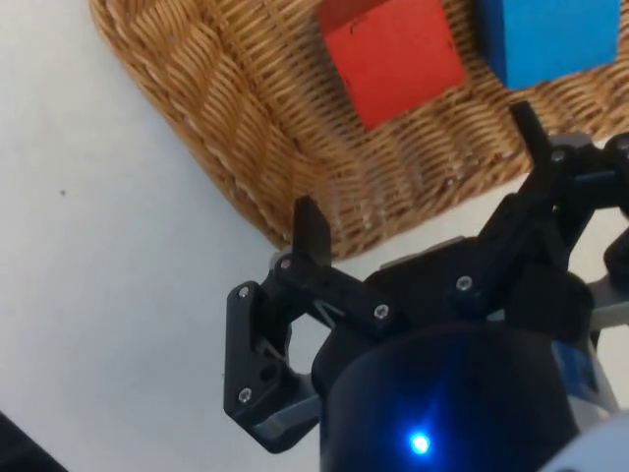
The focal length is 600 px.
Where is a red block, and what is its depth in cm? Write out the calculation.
Position in the image: (391, 49)
Endpoints: (337, 68), (448, 25)
Size in the image = √((448 - 337)² + (68 - 25)²) = 119 px
Physical size ≈ 4.7 cm
Depth = focal length × physical size / size in the image = 600 × 4.7 / 119 = 23.7 cm
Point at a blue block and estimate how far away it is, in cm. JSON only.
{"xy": [536, 41], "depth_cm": 26.2}
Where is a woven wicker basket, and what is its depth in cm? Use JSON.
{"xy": [239, 74], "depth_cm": 31.2}
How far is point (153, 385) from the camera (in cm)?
47.0
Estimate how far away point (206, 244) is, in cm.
39.5
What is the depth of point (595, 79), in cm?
30.4
